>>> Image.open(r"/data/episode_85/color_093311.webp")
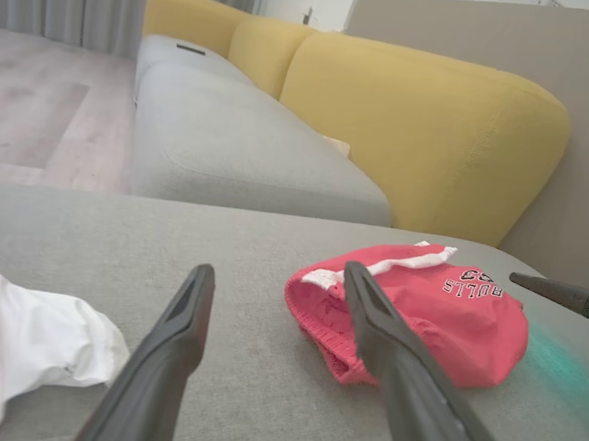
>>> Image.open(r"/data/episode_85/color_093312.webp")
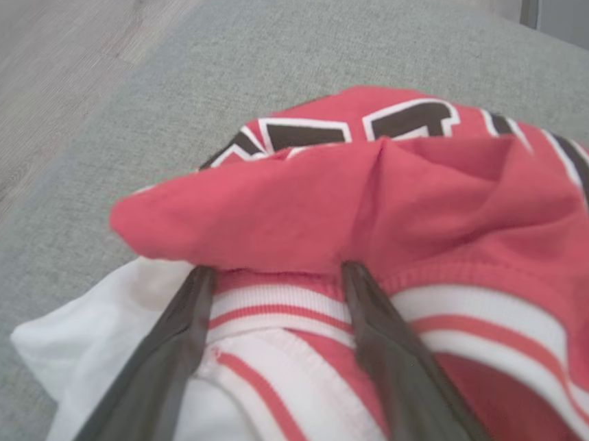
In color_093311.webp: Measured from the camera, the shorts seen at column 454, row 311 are 0.271 m away.
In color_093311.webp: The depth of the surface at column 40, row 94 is 1.611 m.
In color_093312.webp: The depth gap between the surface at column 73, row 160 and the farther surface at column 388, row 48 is 0.029 m.
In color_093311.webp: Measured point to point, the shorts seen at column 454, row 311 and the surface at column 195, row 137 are 0.573 m apart.
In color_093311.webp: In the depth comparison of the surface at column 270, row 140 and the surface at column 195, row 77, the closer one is the surface at column 270, row 140.
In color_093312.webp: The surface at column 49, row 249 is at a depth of 0.123 m.
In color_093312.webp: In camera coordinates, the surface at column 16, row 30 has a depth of 0.664 m.
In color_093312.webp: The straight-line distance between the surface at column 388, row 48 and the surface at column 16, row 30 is 0.850 m.
